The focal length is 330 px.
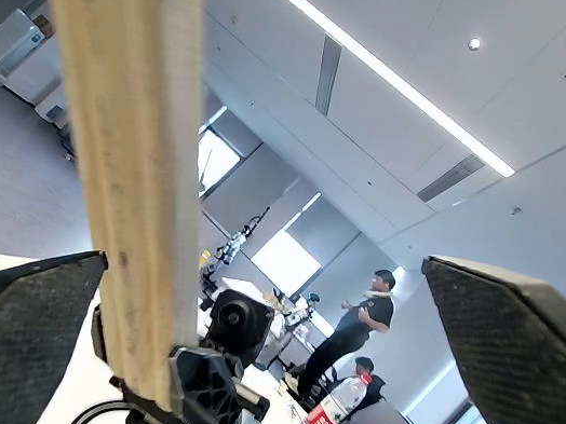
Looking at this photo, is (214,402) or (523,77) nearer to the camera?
(214,402)

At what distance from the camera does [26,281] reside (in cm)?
5.9

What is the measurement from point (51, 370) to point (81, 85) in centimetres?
7.3

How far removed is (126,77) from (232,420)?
17.1cm

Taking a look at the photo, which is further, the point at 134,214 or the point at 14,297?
the point at 134,214

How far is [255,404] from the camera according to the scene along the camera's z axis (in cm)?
20.1

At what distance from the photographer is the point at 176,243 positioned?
0.103 meters

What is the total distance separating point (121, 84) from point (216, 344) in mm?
205

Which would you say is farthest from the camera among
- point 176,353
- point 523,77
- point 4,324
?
point 523,77

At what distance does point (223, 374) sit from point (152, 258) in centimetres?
9.1

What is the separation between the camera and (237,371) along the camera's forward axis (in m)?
0.210

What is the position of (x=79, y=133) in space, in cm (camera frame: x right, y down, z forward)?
(-6.0, -2.3, 9.8)

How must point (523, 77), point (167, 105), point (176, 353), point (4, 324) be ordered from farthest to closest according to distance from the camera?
point (523, 77) → point (176, 353) → point (167, 105) → point (4, 324)

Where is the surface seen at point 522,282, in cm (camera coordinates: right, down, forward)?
(4.4, 1.3, 6.1)

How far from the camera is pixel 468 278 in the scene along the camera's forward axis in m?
0.074

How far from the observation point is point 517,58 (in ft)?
5.664

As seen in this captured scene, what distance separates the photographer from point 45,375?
0.209 ft

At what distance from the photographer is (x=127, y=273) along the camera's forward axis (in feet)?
0.360

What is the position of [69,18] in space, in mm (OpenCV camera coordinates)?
(-54, -49, 87)

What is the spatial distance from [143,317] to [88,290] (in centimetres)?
4.1

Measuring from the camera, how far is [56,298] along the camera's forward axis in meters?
0.069

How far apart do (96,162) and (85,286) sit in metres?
0.039

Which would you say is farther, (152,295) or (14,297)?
(152,295)
